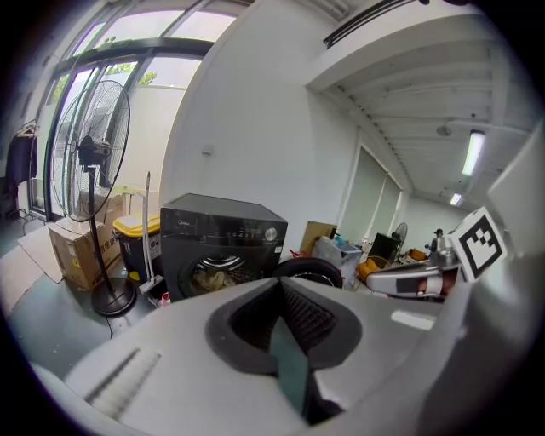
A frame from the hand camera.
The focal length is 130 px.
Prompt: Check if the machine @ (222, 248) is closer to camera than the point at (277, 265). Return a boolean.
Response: True

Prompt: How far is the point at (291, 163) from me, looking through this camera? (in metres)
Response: I'd estimate 1.36 m.

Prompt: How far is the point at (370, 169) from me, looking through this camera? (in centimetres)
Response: I'd say 226 cm.

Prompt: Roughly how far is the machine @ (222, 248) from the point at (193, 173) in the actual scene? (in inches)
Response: About 34 in, straight-line.

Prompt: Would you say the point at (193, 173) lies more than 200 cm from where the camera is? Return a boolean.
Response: False

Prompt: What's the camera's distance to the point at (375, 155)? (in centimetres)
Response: Looks like 217 cm.

